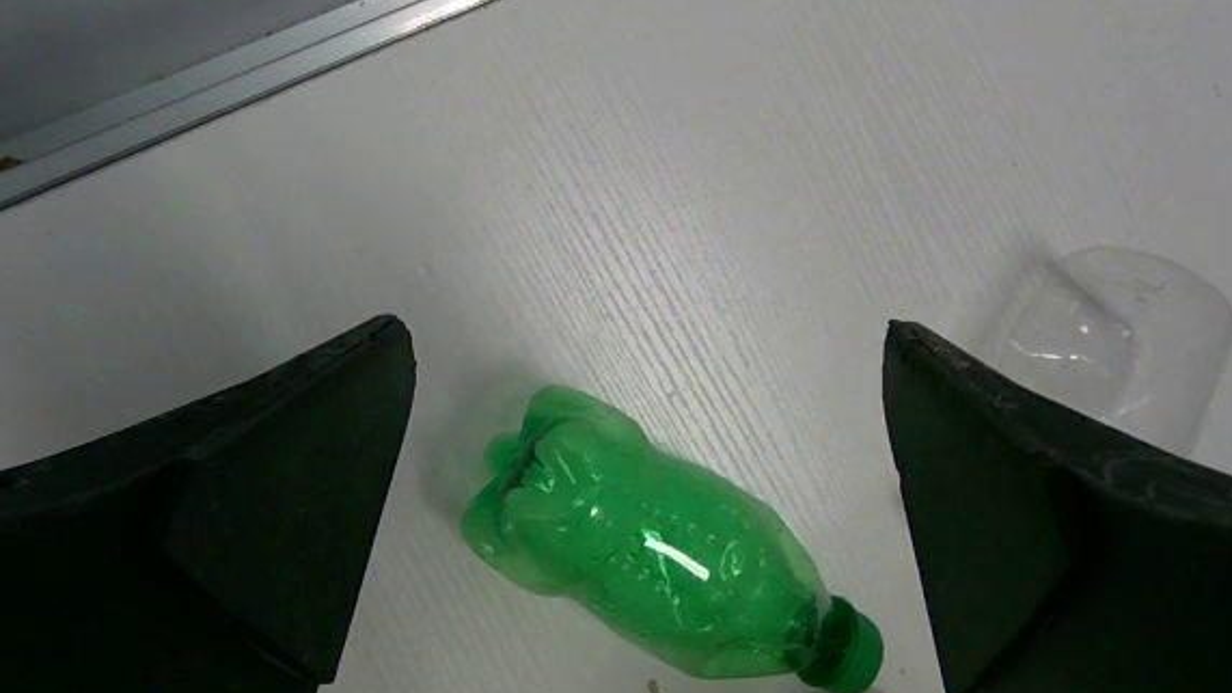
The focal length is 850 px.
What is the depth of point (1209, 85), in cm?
40.3
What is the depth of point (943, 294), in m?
0.354
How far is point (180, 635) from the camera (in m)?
0.081
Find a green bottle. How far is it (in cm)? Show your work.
Location: (600, 521)
Edges: (633, 640), (731, 485)
Span in pixels = √((731 - 633)² + (640 - 485)²) = 183 px
Physical span ≈ 5.7 cm
Depth = focal length · physical span / span in pixels = 850 · 5.7 / 183 = 26.5 cm
